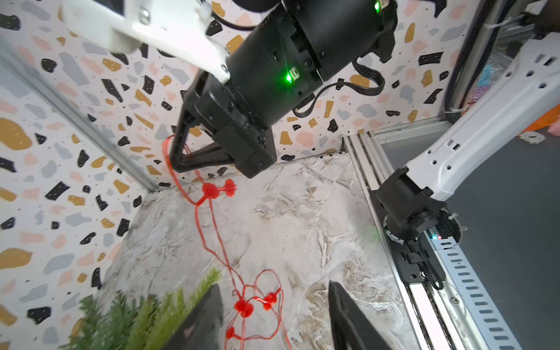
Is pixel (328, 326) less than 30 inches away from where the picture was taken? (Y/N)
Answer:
Y.
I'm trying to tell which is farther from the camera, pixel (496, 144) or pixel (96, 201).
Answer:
Pixel (96, 201).
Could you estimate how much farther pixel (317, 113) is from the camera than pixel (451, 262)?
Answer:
Roughly 8.4 inches.
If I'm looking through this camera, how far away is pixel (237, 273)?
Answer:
Roughly 17.9 inches.
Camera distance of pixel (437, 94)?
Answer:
Roughly 21.5 inches.
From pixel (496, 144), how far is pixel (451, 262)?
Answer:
Roughly 8.8 inches.
